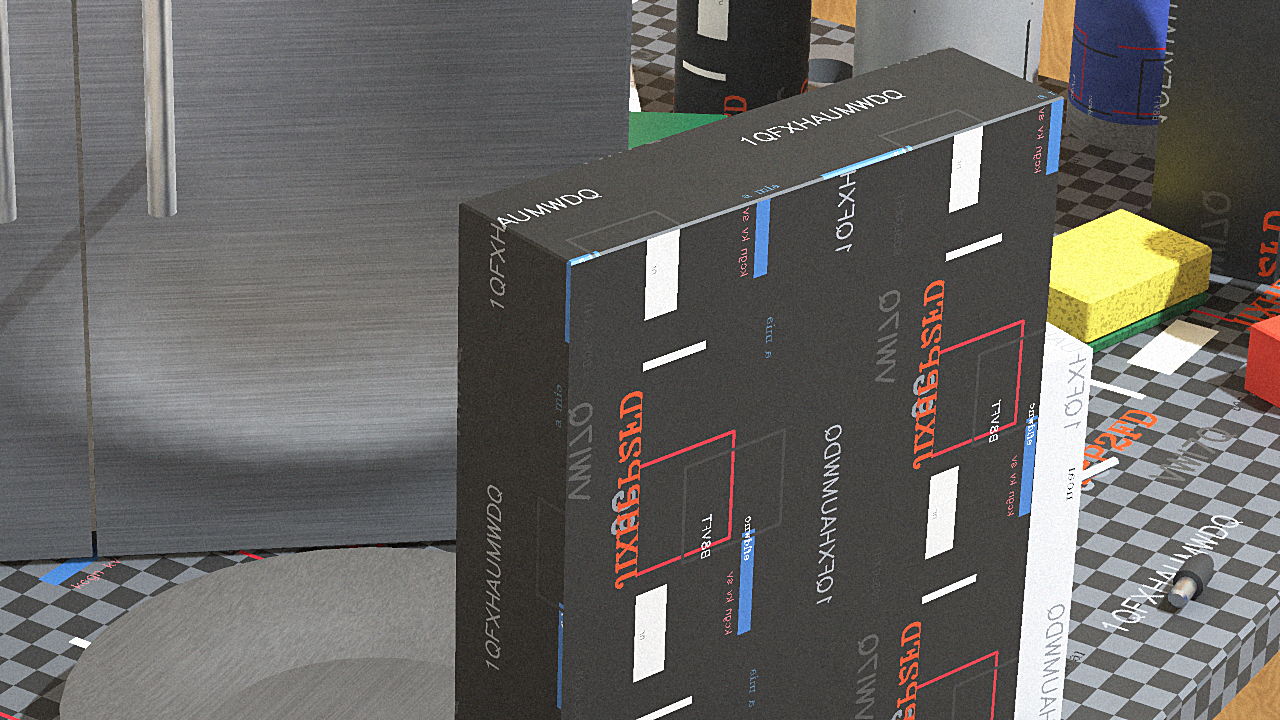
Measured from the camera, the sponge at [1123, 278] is 6 ft away.
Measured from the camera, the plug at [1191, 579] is 5 ft away.
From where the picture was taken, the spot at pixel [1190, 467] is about 6 ft away.
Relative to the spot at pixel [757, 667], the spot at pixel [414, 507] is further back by 1 ft.
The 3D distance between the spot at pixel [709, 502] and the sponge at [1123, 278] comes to 2 ft.
